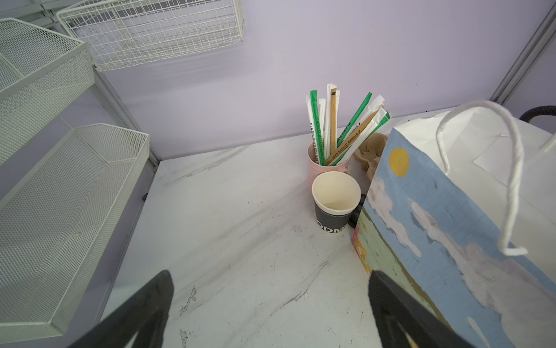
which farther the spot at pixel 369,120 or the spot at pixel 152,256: The spot at pixel 152,256
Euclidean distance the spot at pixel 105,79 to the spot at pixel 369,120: 25.7 in
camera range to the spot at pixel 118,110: 21.5 in
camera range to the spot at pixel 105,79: 20.2 in
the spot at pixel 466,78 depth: 24.1 in
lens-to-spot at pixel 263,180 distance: 21.6 in
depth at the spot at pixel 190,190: 22.1 in
